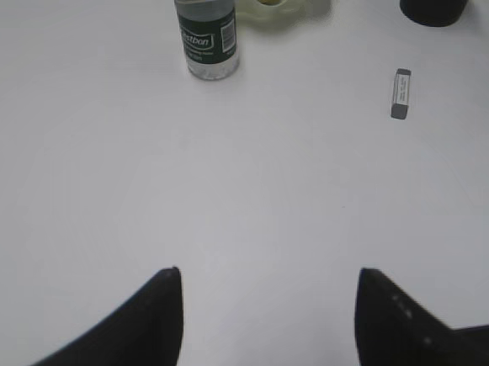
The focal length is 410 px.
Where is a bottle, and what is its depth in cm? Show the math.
Position in the image: (205, 20)
Edge pixels: (182, 40), (235, 37)
Span in the image = √((235 - 182)² + (40 - 37)²) = 53 px
True span ≈ 5.4 cm
Distance from the camera = focal length · true span / span in the image = 410 · 5.4 / 53 = 41.8 cm
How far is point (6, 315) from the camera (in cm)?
32.6
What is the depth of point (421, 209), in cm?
37.8
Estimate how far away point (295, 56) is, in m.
0.484
